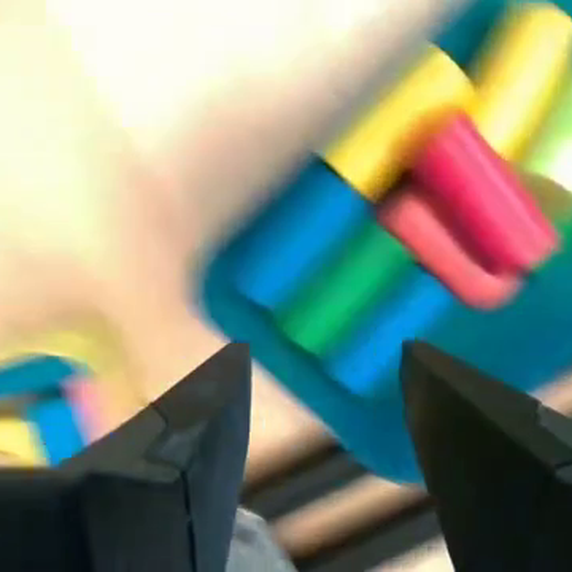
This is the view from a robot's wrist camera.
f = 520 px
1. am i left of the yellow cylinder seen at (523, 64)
yes
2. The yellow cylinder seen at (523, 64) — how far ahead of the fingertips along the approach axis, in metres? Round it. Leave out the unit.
0.12
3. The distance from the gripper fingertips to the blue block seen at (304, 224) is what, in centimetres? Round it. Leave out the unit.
11
